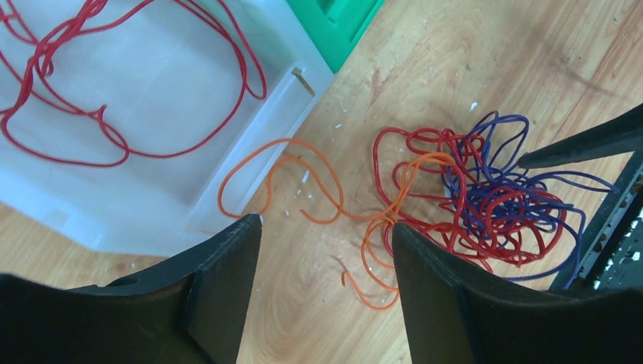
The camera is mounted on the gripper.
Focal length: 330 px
**Question:** Report the depth value at the point at column 418, row 323.
**Answer:** ~10.4 centimeters

**Question:** Work out how far the point at column 423, row 248 is from the camera's viewpoint.
**Answer:** ~10.6 centimeters

**Question:** Range to the point at column 514, row 167?
**Answer:** ~22.8 centimeters

